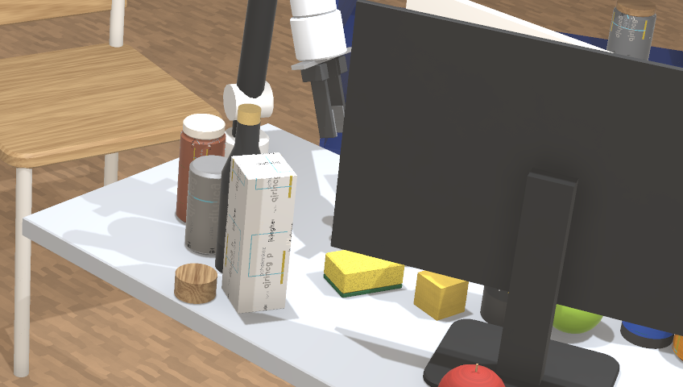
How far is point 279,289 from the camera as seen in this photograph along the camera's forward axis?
217.0cm

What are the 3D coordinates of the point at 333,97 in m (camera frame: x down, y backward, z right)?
(-0.128, -2.262, -0.011)

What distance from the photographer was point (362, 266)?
87.69 inches

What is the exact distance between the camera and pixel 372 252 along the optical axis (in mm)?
2097

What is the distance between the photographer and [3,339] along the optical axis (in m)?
3.269

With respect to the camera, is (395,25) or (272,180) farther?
(272,180)

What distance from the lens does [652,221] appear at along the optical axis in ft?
6.409

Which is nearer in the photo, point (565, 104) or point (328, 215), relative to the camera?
point (565, 104)

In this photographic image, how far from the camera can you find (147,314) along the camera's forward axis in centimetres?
340.3

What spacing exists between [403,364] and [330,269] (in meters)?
0.207

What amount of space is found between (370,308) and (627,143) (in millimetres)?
452

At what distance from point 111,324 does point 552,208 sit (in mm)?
1580

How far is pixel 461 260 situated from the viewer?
81.06 inches

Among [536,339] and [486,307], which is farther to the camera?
[486,307]

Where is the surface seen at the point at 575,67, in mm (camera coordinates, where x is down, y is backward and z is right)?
(-142, -1911, 263)

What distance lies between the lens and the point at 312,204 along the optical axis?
245.8cm

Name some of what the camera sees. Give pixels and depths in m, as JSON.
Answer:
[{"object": "cylinder", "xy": [195, 283], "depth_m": 2.163}, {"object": "sponge", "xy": [361, 273], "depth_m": 2.219}]

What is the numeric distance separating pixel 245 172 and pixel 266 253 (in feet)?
0.371
